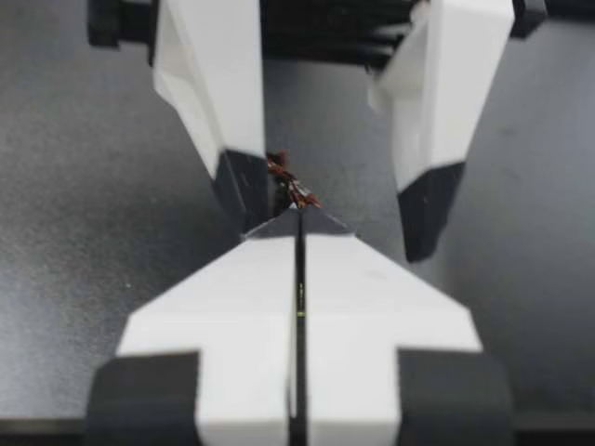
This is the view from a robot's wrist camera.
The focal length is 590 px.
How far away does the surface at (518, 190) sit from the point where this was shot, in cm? 44.0
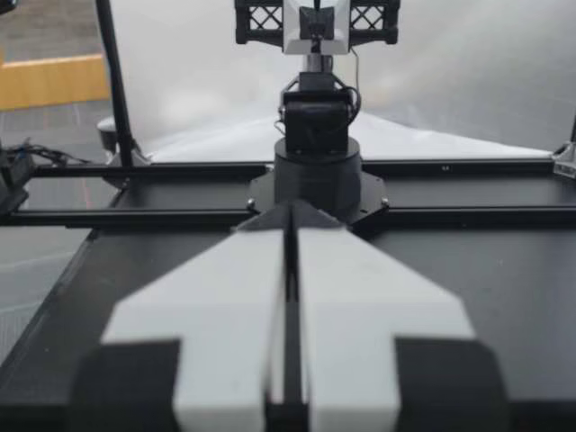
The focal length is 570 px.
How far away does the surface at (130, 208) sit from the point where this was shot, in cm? 87.8
